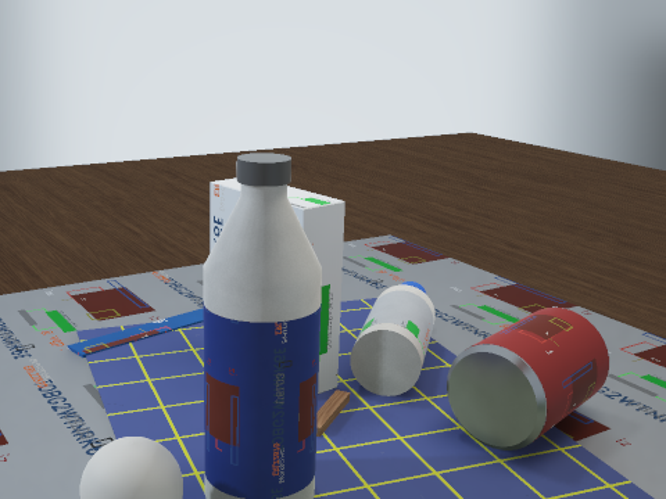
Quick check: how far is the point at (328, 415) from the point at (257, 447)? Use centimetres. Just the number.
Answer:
13.7
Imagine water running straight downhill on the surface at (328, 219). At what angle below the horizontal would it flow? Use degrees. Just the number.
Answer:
90
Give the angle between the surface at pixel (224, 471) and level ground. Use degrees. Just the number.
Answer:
90
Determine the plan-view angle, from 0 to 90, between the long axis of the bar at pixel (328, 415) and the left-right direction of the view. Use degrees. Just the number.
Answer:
70
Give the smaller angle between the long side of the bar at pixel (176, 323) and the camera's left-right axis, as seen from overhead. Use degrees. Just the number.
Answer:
46
